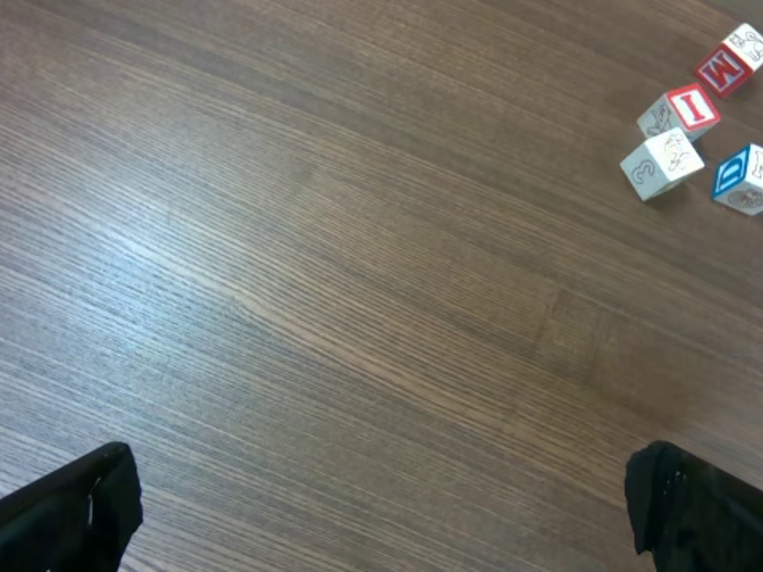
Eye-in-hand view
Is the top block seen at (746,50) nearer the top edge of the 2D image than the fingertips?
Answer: yes
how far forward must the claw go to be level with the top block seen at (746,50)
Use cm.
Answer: 32.1
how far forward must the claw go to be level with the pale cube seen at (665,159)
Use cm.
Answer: 24.8
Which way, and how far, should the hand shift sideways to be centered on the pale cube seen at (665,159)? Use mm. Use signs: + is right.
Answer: 169
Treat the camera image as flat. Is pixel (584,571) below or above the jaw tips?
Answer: below
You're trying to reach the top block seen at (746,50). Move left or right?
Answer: right
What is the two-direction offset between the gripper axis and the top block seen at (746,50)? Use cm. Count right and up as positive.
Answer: 24.6, 6.4
